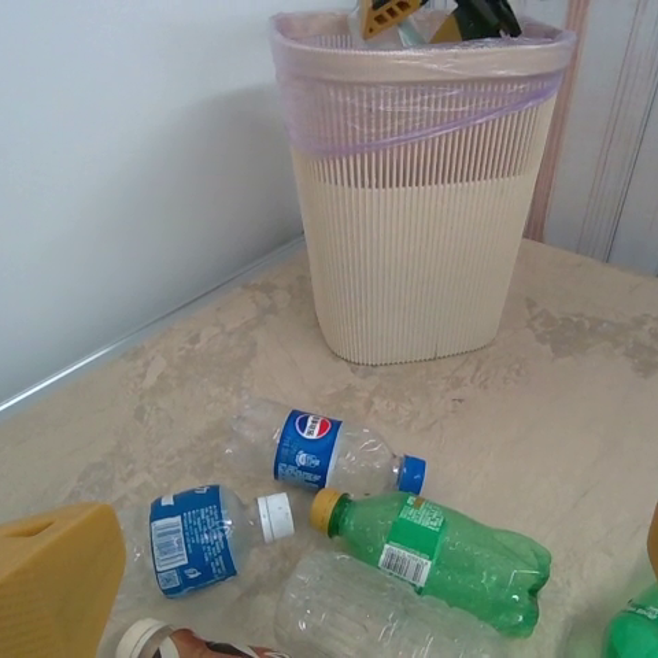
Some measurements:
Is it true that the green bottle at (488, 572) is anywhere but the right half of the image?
No.
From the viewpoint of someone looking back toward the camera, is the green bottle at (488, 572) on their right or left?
Left.
